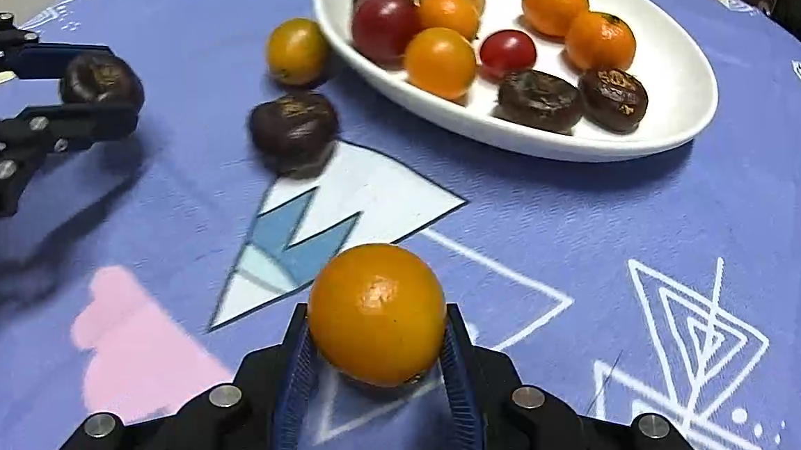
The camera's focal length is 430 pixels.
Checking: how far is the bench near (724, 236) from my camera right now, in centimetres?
16.3 cm

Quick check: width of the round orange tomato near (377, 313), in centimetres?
3.5 cm

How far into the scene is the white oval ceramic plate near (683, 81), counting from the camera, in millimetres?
213 mm

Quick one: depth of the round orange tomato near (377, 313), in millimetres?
100 mm

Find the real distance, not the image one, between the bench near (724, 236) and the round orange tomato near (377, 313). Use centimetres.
18.5 cm

